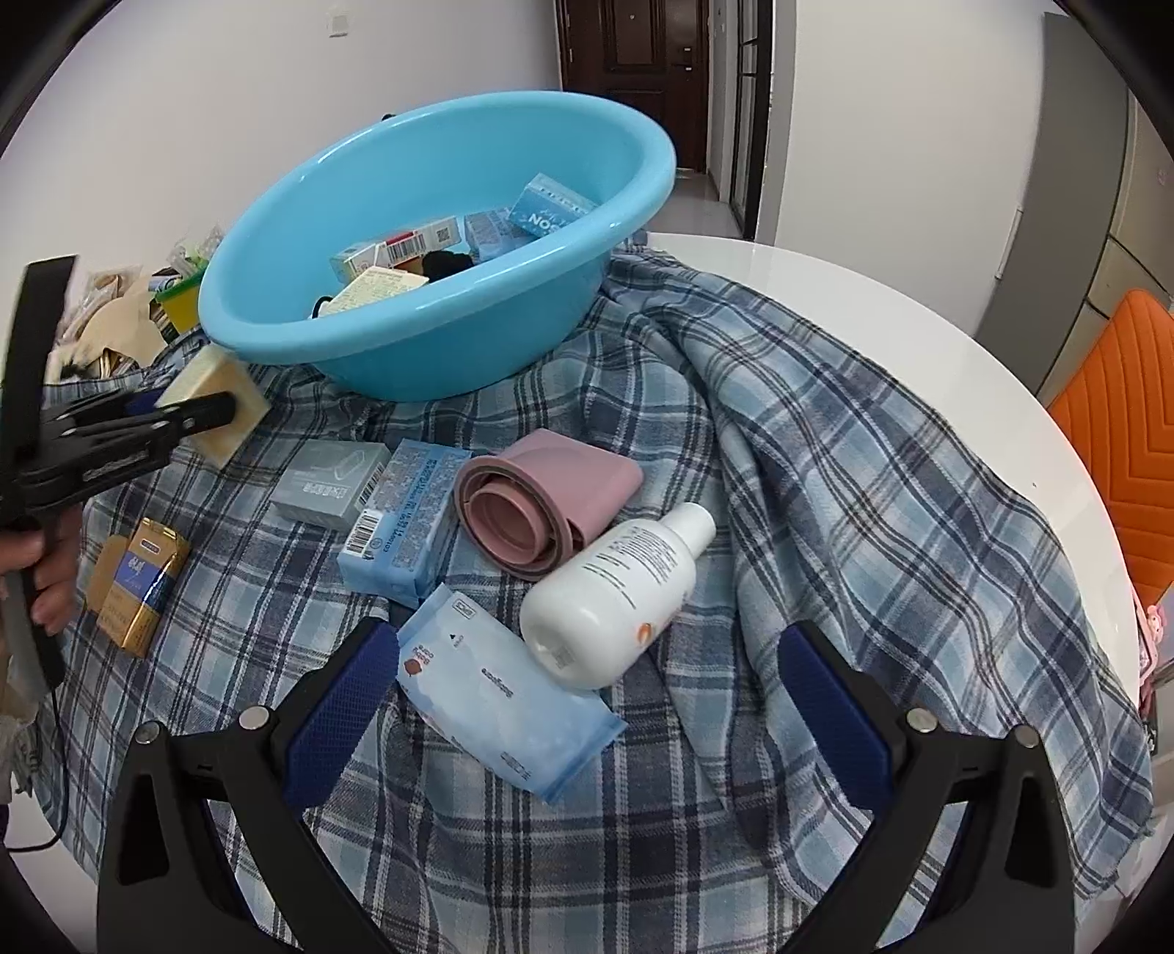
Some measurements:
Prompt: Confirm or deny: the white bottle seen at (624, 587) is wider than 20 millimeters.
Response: yes

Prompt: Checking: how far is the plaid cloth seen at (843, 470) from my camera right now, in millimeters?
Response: around 198 millimeters

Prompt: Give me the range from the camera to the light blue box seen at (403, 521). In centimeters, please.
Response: around 18.7 centimeters

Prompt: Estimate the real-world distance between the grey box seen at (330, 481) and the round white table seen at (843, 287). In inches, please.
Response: around 18.0 inches

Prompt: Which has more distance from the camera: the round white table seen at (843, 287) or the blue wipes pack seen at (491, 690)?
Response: the round white table

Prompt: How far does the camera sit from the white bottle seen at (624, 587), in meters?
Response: around 0.131 meters

